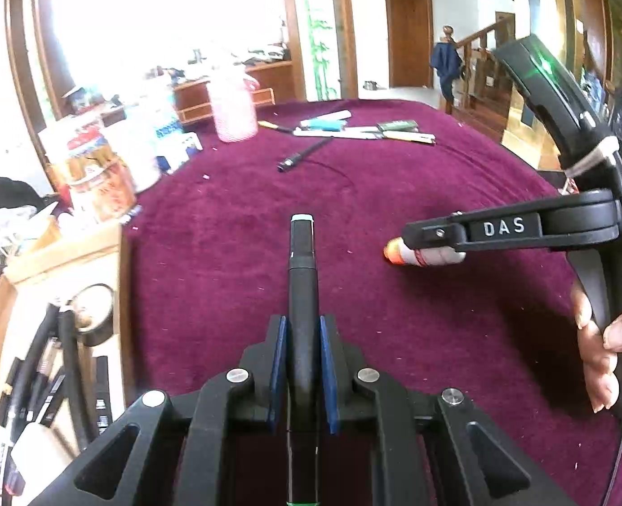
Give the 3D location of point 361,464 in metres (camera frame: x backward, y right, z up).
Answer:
(-0.120, 0.029, -0.117)

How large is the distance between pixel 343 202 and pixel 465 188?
0.166 metres

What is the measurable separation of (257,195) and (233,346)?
0.199m

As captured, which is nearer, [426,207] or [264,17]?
[426,207]

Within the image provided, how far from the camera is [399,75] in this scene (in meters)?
3.804

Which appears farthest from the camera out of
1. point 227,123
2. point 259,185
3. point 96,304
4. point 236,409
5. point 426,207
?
point 227,123

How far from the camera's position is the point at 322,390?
0.100m

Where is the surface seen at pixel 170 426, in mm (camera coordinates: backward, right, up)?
(-59, -38, -48)

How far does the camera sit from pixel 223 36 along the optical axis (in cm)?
99.7

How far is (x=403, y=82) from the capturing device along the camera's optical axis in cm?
390.7

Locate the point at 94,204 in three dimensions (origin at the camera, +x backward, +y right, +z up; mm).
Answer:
(-283, -287, 64)

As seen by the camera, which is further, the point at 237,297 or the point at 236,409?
the point at 237,297

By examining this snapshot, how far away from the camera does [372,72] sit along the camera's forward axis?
3744 millimetres

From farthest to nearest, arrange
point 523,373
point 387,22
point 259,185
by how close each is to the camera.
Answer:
point 387,22 > point 259,185 > point 523,373

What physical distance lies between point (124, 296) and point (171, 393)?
0.305 feet

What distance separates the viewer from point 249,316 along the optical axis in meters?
0.202

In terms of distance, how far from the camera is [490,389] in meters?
0.138

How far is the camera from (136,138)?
33.6 cm

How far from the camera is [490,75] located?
235.7 centimetres

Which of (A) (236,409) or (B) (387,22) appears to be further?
(B) (387,22)

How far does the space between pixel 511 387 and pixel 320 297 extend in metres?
0.160

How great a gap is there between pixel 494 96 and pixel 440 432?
11.747ft

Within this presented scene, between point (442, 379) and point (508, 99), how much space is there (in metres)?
3.300
